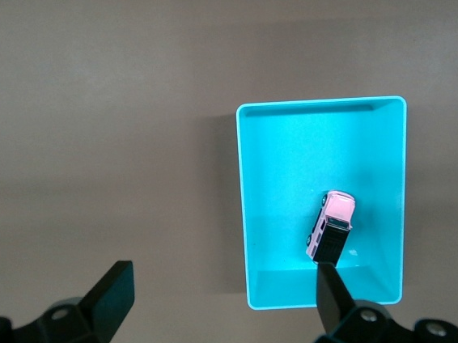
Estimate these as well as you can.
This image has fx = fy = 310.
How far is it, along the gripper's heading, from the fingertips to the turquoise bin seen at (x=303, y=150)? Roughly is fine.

39 cm

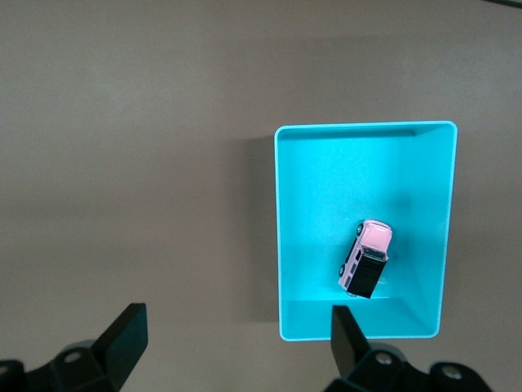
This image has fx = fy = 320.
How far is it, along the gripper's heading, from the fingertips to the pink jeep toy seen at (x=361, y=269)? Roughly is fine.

33 cm

